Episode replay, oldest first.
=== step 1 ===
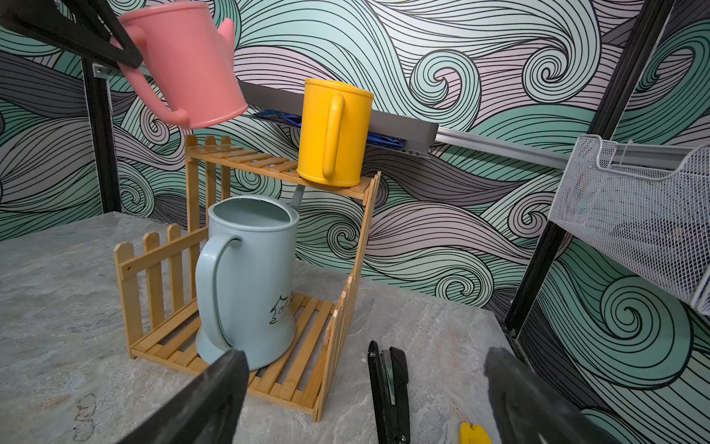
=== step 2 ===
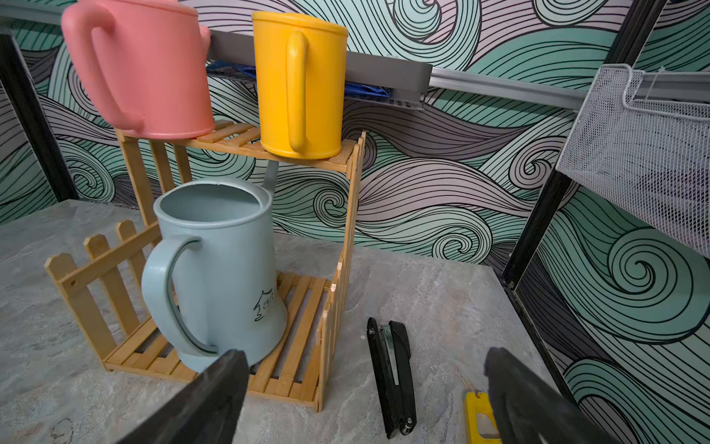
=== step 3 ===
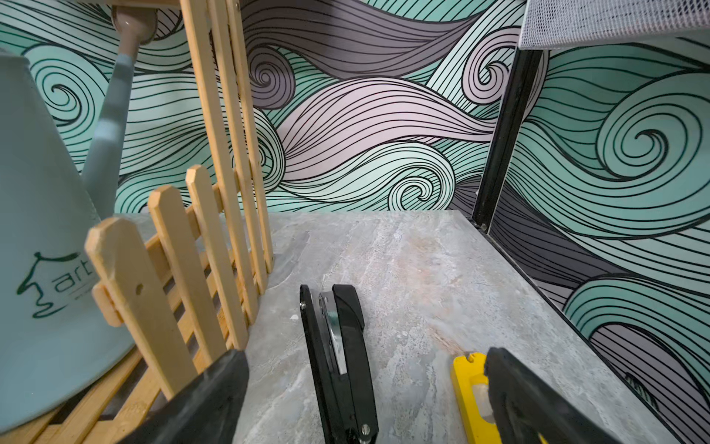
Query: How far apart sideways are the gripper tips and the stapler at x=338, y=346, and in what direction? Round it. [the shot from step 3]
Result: left 2 cm
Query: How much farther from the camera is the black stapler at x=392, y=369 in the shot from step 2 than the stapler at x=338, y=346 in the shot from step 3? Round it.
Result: 13 cm
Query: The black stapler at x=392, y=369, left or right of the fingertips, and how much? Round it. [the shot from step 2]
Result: right 4 cm
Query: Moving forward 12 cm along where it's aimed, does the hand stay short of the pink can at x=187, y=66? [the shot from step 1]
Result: yes
